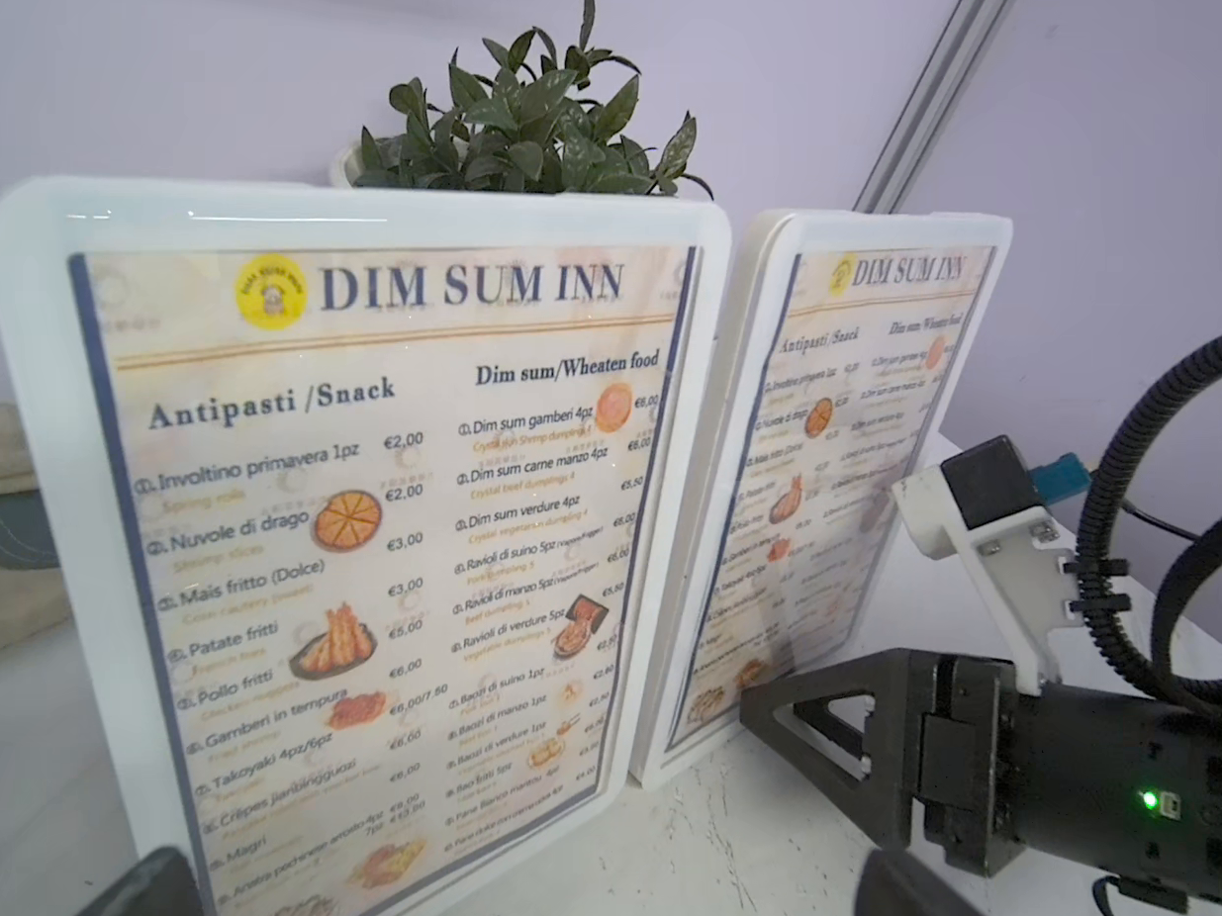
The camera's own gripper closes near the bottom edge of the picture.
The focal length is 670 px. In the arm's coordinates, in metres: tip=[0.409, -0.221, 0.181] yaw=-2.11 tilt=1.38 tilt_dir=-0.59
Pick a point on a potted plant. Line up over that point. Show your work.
Potted plant: pixel (523, 136)
Going straight down, the gripper lands: below the image
Gap right in the image ≈ -0.015 m
Gap up in the image ≈ 0.266 m
Image right, in the arm's axes = (cos(yaw), sin(yaw)) = (cos(-2.11), sin(-2.11)) = (-0.513, -0.858)
Image up, in the arm's axes = (-sin(yaw), cos(yaw)) = (0.858, -0.513)
Move = gap right · image right + gap up · image up = -0.015 · (-0.513, -0.858) + 0.266 · (0.858, -0.513) = (0.236, -0.124) m
Target = tip + move = (0.409, -0.221) + (0.236, -0.124) = (0.645, -0.345) m
Distance to move = √(0.236² + (-0.124)²) = 0.267 m
Already lined up (within 0.02 m)? 0.267 ≥ 0.02, so no
